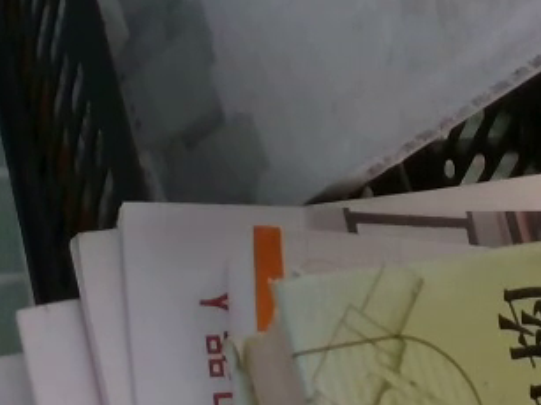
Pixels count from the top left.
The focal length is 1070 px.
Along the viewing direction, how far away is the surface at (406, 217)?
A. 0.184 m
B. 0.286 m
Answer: B
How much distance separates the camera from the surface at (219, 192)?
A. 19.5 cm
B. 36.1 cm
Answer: B
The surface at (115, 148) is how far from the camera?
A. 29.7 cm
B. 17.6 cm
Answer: A
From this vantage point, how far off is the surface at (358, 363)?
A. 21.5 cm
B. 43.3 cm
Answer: A
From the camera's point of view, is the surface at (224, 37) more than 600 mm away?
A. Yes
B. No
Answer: B
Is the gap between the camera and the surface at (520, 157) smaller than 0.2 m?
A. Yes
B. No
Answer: B
